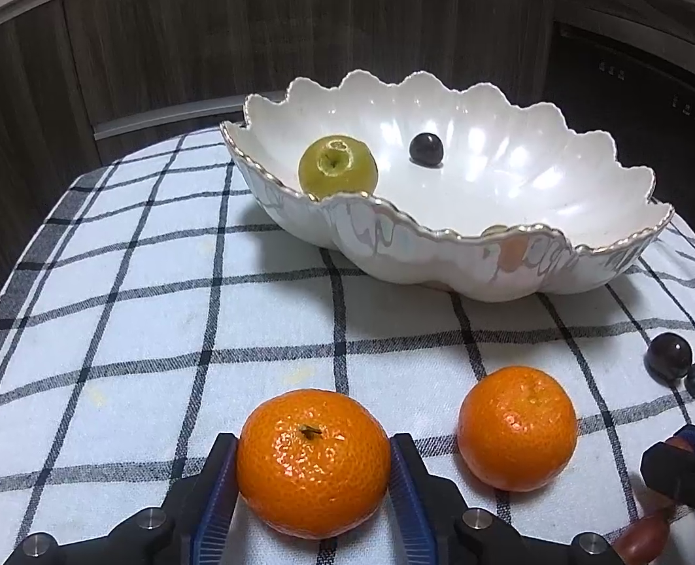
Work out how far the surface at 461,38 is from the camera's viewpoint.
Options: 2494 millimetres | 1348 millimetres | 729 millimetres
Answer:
729 millimetres
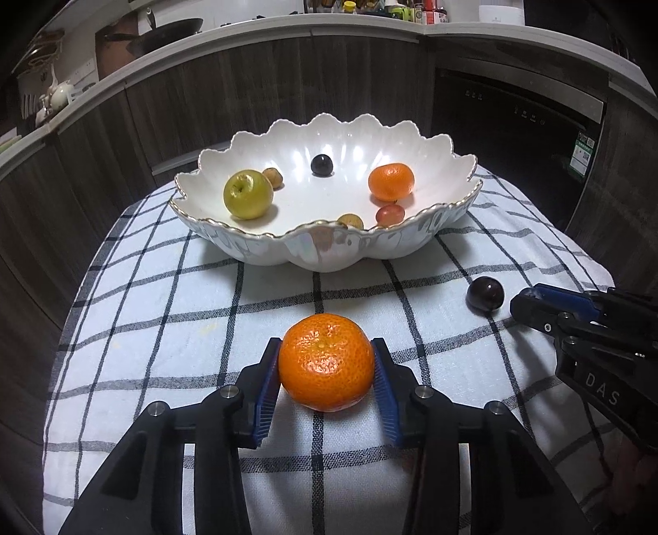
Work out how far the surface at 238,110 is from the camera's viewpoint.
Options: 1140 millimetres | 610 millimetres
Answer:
610 millimetres
